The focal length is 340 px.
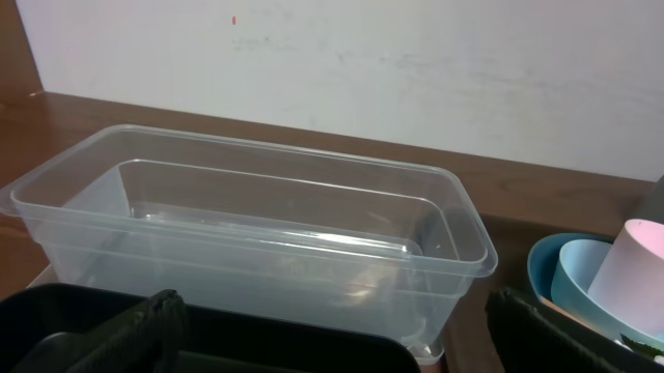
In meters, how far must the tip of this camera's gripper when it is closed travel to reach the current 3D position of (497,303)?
0.046

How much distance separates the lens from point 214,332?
0.753 ft

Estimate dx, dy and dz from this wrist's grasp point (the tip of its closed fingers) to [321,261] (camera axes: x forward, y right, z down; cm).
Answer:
(11.5, -0.8, 1.3)

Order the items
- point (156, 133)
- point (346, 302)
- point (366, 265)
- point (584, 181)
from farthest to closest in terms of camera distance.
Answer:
1. point (584, 181)
2. point (156, 133)
3. point (346, 302)
4. point (366, 265)

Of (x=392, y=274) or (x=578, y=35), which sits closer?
(x=392, y=274)

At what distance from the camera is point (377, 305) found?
236 mm

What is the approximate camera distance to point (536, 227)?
442mm

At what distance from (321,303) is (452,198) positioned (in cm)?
14.2

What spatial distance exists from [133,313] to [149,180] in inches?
11.78

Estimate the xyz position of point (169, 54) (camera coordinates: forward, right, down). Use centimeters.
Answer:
(56.3, -27.9, -22.4)

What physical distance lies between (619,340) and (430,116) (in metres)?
0.412

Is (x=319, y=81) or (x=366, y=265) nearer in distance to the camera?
(x=366, y=265)

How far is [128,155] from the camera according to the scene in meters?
0.317

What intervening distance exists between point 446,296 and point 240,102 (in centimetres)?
49.8

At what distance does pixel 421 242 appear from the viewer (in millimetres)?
344

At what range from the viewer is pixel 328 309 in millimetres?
241

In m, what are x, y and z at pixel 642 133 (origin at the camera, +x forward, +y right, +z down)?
(0.579, 0.534, -0.094)

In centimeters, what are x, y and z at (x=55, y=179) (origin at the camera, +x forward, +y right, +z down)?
(24.2, -20.4, -0.6)

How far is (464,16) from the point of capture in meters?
0.504

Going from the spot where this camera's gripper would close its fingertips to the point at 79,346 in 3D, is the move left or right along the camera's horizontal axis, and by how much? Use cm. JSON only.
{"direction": "left", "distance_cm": 4.7}

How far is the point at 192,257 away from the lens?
0.219 meters

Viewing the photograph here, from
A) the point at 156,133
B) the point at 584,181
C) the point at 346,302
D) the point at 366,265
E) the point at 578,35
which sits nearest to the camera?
the point at 366,265

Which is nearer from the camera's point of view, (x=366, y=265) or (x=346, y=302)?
(x=366, y=265)

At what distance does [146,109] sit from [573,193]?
0.747 meters

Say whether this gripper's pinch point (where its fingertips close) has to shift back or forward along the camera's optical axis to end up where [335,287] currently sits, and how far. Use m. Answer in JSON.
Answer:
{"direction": "forward", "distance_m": 0.131}

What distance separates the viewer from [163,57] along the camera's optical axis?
1.856 feet

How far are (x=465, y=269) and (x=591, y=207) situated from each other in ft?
1.441
